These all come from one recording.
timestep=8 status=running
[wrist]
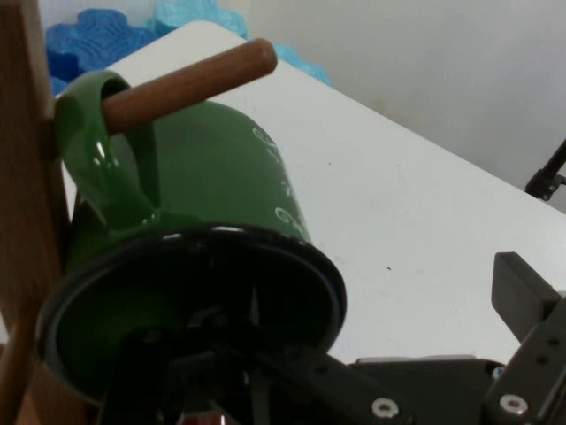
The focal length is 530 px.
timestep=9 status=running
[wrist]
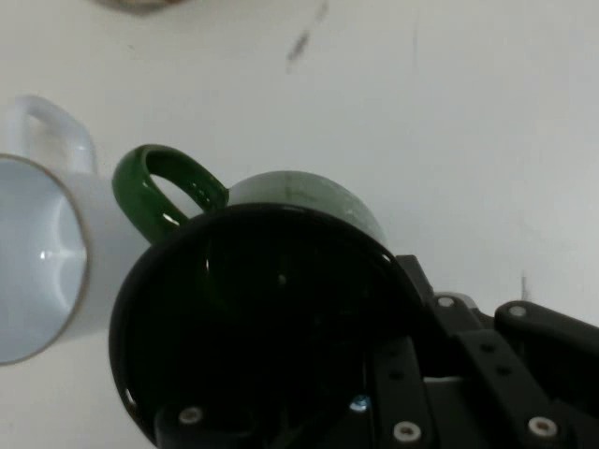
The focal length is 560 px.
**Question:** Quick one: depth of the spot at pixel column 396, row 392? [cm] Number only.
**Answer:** 10.8

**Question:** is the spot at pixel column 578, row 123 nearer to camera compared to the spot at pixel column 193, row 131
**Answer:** Yes

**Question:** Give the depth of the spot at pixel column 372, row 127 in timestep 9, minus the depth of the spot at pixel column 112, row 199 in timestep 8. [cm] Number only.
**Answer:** 20.1

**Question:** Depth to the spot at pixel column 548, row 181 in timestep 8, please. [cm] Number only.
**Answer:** 71.9

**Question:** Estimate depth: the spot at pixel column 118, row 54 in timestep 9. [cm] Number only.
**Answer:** 38.2

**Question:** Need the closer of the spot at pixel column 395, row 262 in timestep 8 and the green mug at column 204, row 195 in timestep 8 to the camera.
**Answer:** green mug at column 204, row 195 in timestep 8

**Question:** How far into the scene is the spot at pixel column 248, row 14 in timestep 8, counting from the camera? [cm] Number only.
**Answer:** 107.3

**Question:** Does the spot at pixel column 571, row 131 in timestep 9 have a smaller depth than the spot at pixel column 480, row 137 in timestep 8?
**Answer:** Yes

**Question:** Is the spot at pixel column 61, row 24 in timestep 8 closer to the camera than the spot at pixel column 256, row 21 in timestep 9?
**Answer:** No

